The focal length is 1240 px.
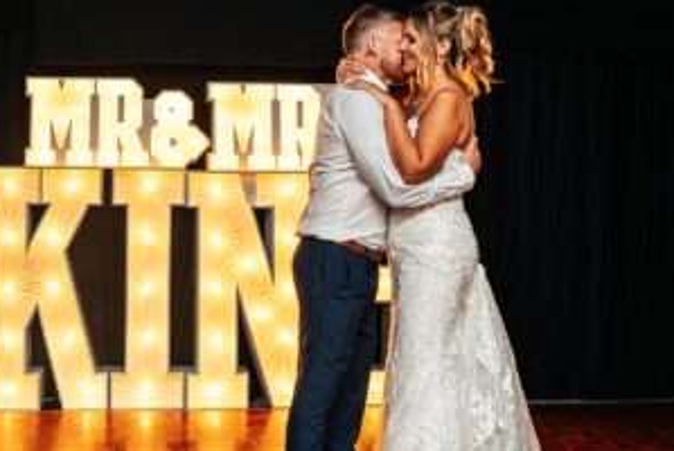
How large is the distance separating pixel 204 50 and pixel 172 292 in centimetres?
127

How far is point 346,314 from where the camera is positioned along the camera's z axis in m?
3.53

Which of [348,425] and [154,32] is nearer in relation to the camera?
[348,425]

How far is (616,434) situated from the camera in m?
5.65

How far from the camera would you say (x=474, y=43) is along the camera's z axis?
3.51m

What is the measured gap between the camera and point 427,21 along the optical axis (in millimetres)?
3533

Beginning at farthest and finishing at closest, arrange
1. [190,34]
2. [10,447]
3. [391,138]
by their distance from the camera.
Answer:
[190,34] → [10,447] → [391,138]

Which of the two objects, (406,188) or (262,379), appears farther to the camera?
(262,379)

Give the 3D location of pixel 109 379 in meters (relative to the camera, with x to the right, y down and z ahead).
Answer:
(-1.08, 0.73, 5.85)

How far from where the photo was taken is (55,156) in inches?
227

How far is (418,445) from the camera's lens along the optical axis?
348 centimetres

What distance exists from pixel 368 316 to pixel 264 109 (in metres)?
2.49

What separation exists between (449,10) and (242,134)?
2.57 m

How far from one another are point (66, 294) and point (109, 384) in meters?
0.48

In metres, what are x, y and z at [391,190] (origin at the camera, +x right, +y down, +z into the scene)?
(0.15, -0.10, 3.47)

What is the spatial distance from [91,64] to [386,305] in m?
1.86

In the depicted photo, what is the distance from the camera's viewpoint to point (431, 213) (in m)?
3.57

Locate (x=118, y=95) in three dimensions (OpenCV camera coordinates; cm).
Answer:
(-105, -62, 585)

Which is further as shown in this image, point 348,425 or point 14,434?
point 14,434

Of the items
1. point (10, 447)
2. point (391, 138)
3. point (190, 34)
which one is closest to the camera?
point (391, 138)

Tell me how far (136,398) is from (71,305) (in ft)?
1.77

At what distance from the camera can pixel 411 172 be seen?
346cm

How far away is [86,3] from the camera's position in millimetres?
5847
